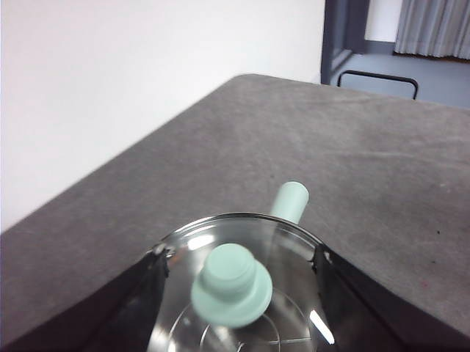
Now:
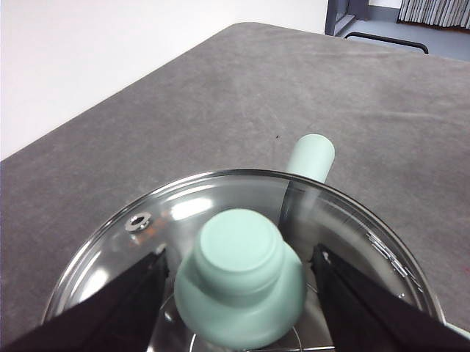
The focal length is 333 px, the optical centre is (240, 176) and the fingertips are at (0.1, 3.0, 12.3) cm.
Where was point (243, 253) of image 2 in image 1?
[231, 269]
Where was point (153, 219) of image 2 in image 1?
[177, 250]
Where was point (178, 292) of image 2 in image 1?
[194, 295]
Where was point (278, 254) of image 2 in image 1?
[251, 269]
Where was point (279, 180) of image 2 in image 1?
[263, 221]
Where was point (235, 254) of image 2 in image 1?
[226, 270]
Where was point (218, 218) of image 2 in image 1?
[217, 249]
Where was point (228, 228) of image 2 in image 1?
[222, 255]
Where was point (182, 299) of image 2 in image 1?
[196, 299]
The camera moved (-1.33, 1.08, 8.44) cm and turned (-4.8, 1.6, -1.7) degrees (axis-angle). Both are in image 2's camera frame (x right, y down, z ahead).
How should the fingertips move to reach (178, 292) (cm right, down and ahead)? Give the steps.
Match in image 1: (194, 295)
Lens distortion: small
With the camera's turn undone = (194, 295) rotated by (4.8, -1.6, 1.7) degrees = (183, 263)
Shift in y = 263 − 292 = -29 px
Pixels from centre = 263 − 176 = 87 px
Depth = (focal length × move down − pixels from centre × move ahead) ÷ shift = (333 × 1.08 − 87 × 8.44) ÷ (-29) = (359.64 − 734.28) ÷ (-29) = -374.64 ÷ (-29) = 12.9 cm
Right of the camera = (x − centre x) × depth ÷ focal length = (178 − 240) × 12.9 ÷ 333 = -2.4 cm
Down from the camera = (y − centre y) × depth ÷ focal length = (292 − 176) × 12.9 ÷ 333 = 4.5 cm
Offset = (right, down, depth) − fingertips = (-2.4, 4.5, 12.9) − (0.1, 3.0, 12.3) = (-2.5, 1.5, 0.6) cm
Is that point where the fingertips would close? maybe
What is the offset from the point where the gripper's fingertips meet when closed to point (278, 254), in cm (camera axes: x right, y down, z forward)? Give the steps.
Match in image 1: (251, 269)
Lens distortion: small
With the camera's turn undone = (251, 269) rotated by (4.8, -1.6, 1.7) degrees = (239, 240)
Shift in x = 239 − 278 = -39 px
Pixels from centre = 239 − 240 = -1 px
Depth = (focal length × move right − pixels from centre × move ahead) ÷ shift = (333 × (-1.33) − (-1) × 8.44) ÷ (-39) = (-442.89 − (-8.44)) ÷ (-39) = -434.45 ÷ (-39) = 11.1 cm
Right of the camera = (x − centre x) × depth ÷ focal length = (278 − 240) × 11.1 ÷ 333 = 1.3 cm
Down from the camera = (y − centre y) × depth ÷ focal length = (254 − 176) × 11.1 ÷ 333 = 2.6 cm
Offset = (right, down, depth) − fingertips = (1.3, 2.6, 11.1) − (0.1, 3.0, 12.3) = (1.2, -0.4, -1.2) cm
Is that point where the fingertips would close? yes
